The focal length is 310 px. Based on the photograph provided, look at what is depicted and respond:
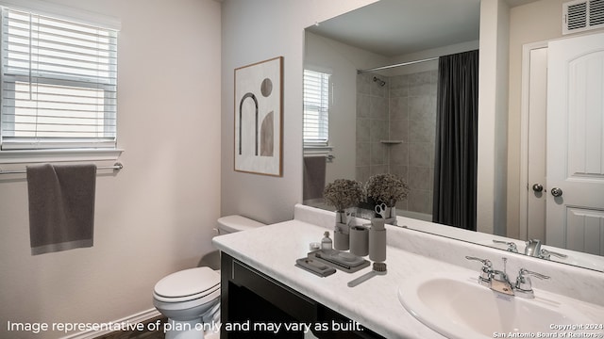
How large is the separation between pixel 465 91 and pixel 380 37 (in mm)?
504

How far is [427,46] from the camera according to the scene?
129 cm

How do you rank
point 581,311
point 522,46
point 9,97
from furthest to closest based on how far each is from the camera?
point 9,97, point 522,46, point 581,311

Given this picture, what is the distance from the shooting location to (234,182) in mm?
2387

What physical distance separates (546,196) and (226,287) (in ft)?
4.30

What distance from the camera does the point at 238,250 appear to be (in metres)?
1.30

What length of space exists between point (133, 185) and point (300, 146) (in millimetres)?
1198

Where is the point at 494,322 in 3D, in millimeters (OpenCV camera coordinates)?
(579, 462, 927)

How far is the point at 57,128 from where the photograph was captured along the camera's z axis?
1819 mm

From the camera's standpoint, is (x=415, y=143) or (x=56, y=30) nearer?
(x=415, y=143)

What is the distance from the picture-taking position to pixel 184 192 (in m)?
2.35

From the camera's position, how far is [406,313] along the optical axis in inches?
32.7

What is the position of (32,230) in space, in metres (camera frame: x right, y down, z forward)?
(-1.47, 0.33, 1.67)

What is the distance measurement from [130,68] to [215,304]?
163 centimetres

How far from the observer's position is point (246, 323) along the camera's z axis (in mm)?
1483

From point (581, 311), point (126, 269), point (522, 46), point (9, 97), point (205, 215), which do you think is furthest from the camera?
point (205, 215)

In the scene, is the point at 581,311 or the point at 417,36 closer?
the point at 581,311

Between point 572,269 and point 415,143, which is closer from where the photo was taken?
point 572,269

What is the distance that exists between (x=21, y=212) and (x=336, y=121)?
186 cm

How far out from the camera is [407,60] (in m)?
1.36

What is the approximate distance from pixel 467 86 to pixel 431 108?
0.51ft

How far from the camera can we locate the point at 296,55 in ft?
6.02

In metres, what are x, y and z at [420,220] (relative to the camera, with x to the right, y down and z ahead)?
(0.51, 0.22, 1.31)
